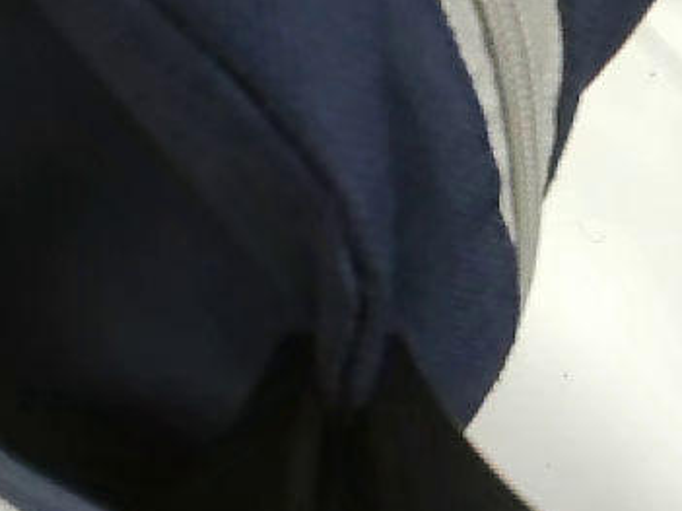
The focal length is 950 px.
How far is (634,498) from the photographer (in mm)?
360

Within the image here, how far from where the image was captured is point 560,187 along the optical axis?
37.9cm

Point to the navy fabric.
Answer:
(339, 331)

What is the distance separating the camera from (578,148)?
38.7cm

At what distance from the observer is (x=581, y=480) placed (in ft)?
1.158

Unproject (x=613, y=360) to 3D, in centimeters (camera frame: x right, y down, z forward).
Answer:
(10.3, 3.9, 37.0)

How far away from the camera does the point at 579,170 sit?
1.263ft

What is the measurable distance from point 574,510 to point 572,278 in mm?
84

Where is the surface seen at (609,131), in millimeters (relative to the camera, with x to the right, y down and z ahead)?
(111, -52, 395)

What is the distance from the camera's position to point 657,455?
1.207 feet

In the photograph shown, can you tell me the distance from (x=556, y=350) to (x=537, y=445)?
0.036m

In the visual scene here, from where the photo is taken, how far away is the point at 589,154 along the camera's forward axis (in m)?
0.389

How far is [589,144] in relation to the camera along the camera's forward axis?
390 millimetres

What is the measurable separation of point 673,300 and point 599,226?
4.2 cm
